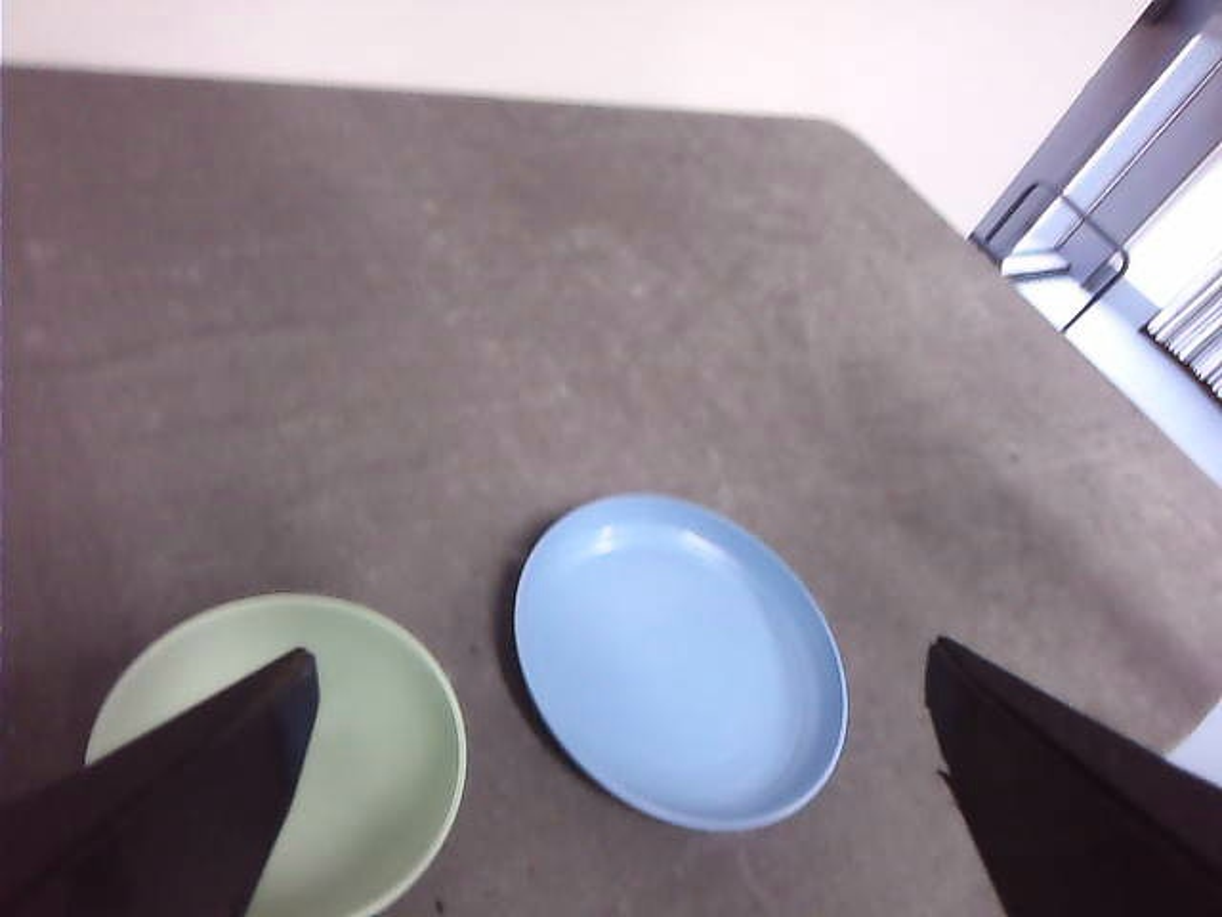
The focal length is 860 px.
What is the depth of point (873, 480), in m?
0.682
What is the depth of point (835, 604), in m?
0.578
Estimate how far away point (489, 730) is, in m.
0.428
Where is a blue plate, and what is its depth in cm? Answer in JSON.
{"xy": [680, 658], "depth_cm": 48.7}
